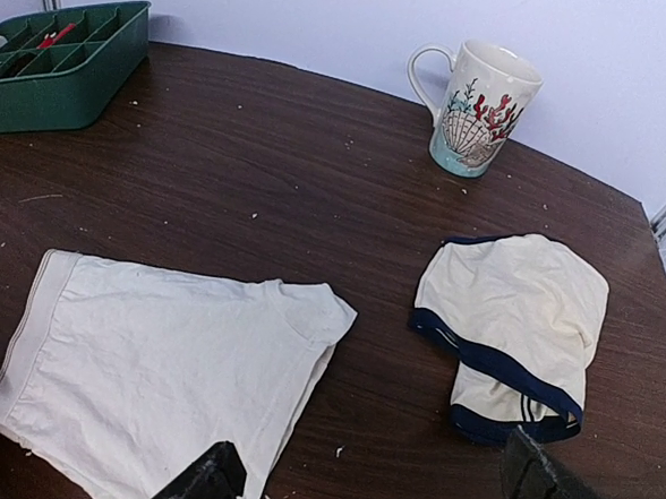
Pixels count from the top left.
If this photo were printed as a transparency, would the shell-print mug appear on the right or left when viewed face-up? Right
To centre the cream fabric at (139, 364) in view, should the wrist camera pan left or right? Left
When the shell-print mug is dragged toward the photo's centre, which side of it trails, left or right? Right
